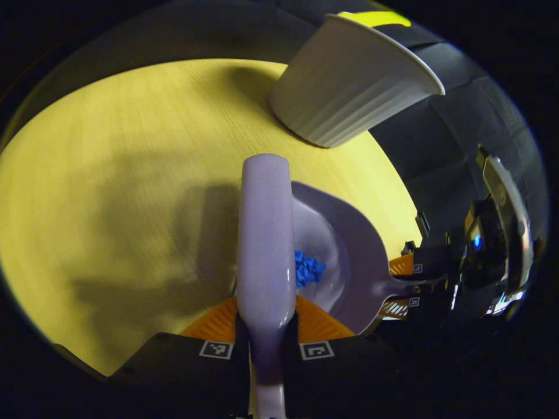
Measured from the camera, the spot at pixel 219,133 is 8.2 inches away.
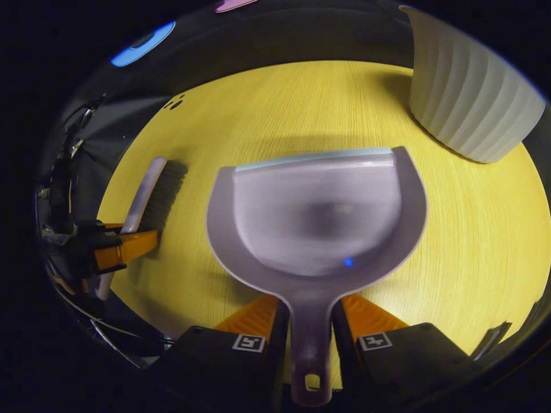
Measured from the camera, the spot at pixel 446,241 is 5.0 inches away.
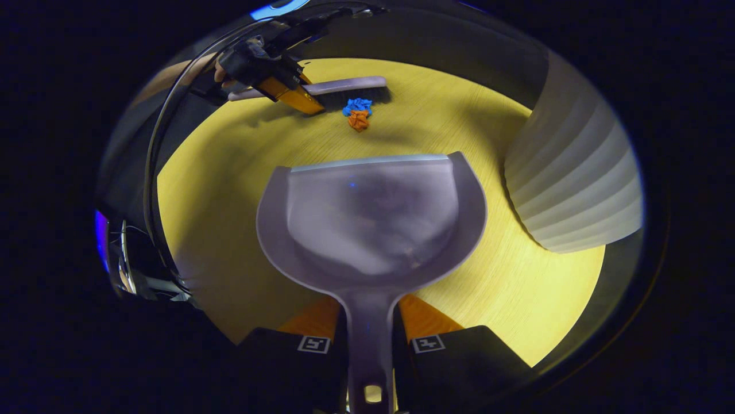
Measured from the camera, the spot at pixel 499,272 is 5.7 inches away.
